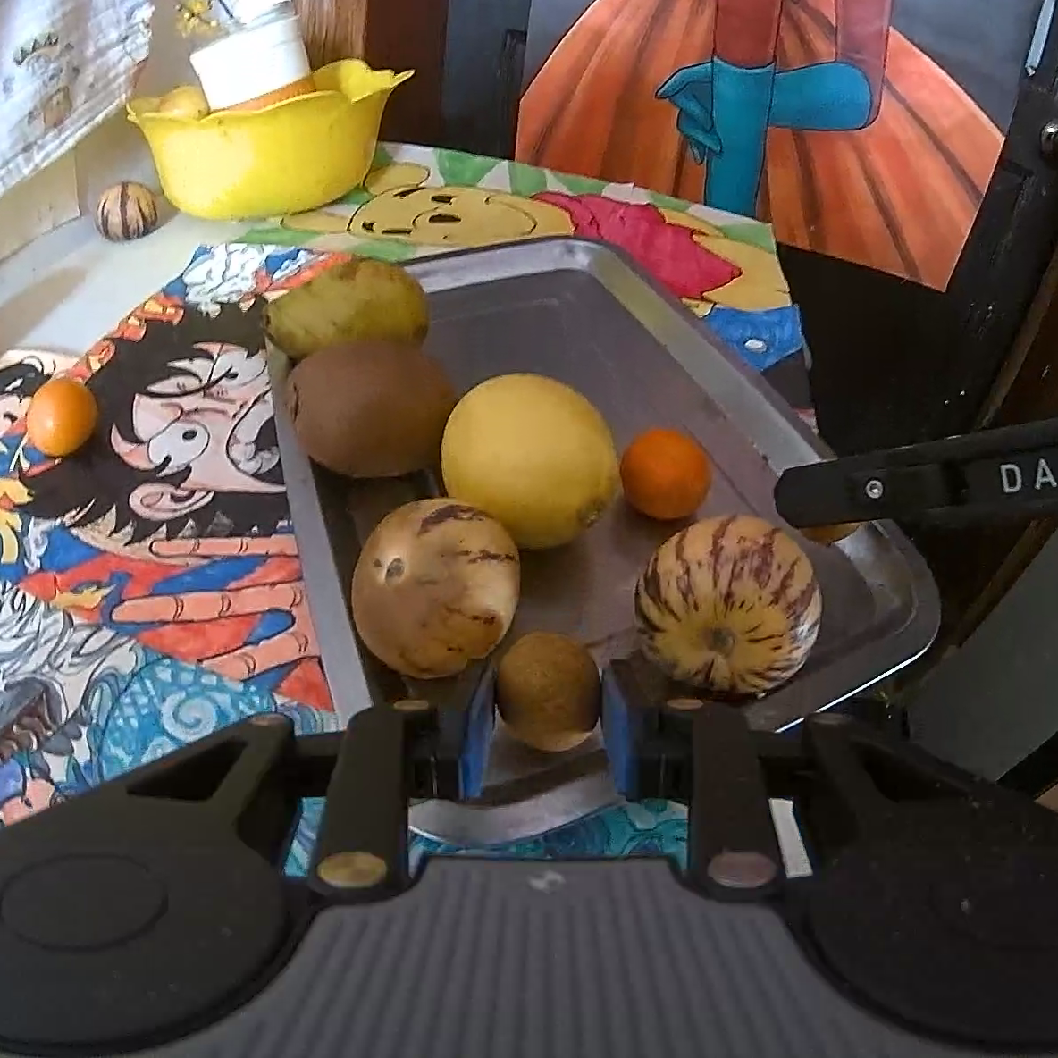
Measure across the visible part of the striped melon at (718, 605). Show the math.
True span ≈ 5.1 cm
Edge pixels: (635, 605), (820, 605)
Apparent span = 820 - 635 = 185 px
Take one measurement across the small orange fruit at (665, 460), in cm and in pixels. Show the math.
True span ≈ 3.3 cm
Edge pixels: (665, 429), (665, 520)
Apparent span = 520 - 429 = 91 px
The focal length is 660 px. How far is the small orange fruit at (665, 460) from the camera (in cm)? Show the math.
Distance = focal length · true span / apparent span = 660 · 3.3 / 91 = 23.9 cm
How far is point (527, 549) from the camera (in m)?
0.227
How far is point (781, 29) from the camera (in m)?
0.568
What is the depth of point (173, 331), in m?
0.309
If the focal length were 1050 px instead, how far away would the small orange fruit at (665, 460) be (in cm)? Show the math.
Distance = focal length · true span / apparent span = 1050 · 3.3 / 91 = 38.1 cm
